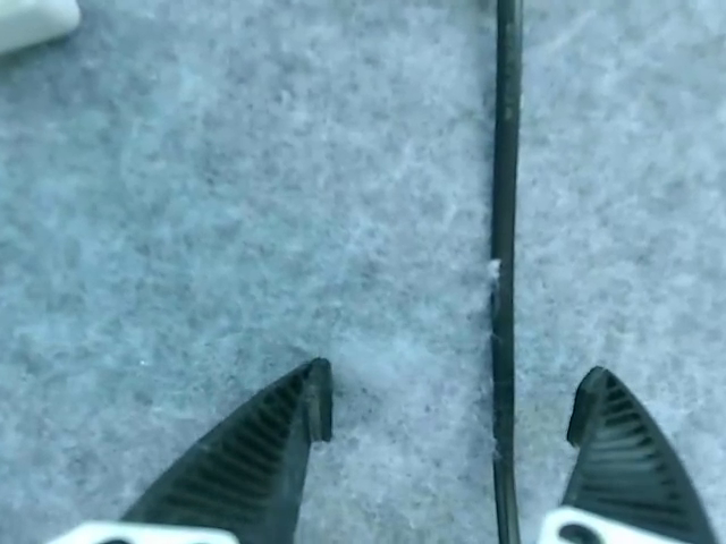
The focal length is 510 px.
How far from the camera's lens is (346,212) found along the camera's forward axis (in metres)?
0.12

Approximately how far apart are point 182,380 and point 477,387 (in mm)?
69

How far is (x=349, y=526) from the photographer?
125mm

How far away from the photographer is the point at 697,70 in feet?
0.38

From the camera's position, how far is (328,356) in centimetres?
12.0

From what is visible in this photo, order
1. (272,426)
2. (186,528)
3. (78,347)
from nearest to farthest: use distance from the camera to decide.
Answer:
1. (186,528)
2. (272,426)
3. (78,347)

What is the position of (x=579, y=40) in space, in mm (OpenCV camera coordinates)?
(45, -52, 115)

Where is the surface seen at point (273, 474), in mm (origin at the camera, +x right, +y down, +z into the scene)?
(-18, 34, 87)

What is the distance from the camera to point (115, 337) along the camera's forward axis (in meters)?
0.12

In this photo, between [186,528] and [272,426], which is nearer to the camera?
[186,528]

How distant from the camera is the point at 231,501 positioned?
0.269 feet

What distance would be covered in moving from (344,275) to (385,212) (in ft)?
0.06

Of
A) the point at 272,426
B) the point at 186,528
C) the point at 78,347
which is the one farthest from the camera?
the point at 78,347

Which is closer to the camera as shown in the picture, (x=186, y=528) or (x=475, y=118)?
(x=186, y=528)

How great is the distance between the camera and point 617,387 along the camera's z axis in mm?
103

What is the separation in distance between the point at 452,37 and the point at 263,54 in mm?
42

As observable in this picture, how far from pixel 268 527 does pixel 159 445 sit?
5.4 centimetres

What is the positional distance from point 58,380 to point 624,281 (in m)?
0.13

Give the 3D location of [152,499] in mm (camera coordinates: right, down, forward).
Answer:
(-36, 36, 81)

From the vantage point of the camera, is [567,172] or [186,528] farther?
[567,172]

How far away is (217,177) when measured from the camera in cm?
11.4

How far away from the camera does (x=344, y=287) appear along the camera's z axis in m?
0.12

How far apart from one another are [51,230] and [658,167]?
0.14 metres
